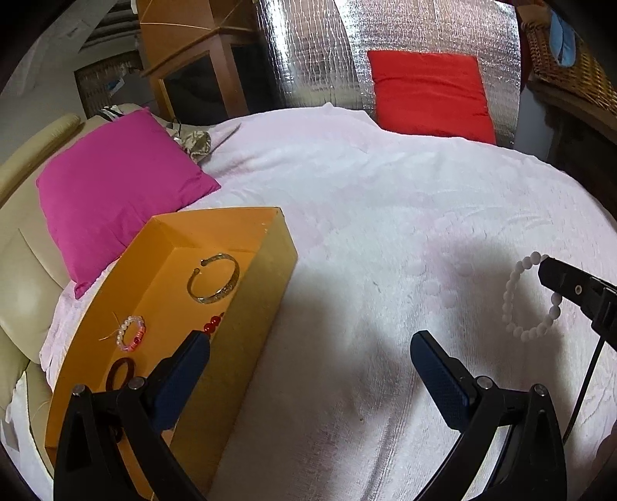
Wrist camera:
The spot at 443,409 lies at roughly 6.9 cm from the camera.
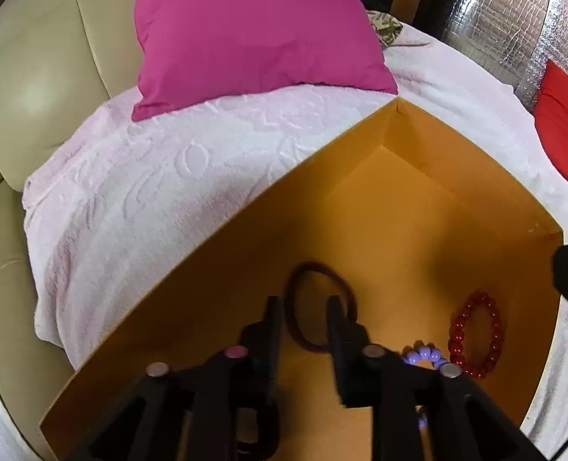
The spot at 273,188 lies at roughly 13.0 cm from the camera.
